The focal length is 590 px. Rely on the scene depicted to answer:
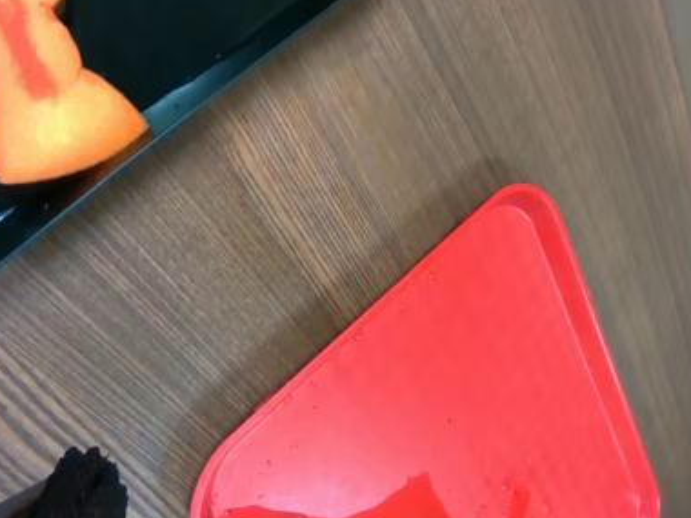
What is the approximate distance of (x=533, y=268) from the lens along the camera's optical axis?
406 millimetres

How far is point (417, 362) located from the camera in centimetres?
35.9

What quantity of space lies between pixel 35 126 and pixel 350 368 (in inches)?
7.56

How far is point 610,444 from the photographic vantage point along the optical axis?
48.3cm

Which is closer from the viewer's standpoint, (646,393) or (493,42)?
(493,42)

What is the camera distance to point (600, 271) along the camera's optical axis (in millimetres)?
453

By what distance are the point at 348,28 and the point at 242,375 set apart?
18.7 cm

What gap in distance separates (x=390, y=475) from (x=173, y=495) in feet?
0.43

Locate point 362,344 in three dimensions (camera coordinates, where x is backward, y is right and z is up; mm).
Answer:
(-336, 11, -49)

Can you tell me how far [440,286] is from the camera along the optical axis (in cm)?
36.2

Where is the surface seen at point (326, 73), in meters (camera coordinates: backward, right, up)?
(-0.310, -0.009, 0.095)

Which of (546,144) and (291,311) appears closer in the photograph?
(291,311)

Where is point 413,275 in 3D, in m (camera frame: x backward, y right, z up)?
(-0.348, 0.041, -0.010)

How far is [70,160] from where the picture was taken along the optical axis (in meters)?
0.22

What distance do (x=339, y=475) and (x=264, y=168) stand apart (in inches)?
6.96

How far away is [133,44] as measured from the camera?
0.26 metres

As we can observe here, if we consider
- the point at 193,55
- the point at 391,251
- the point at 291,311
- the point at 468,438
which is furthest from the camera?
the point at 468,438

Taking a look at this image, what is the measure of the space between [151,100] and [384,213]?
134 millimetres

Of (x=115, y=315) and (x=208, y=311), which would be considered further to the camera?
(x=208, y=311)

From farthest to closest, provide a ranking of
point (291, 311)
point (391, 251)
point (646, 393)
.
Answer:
point (646, 393) > point (391, 251) > point (291, 311)

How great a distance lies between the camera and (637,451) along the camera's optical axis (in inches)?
19.16

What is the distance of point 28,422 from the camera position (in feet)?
0.84

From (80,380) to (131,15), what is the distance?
0.15m
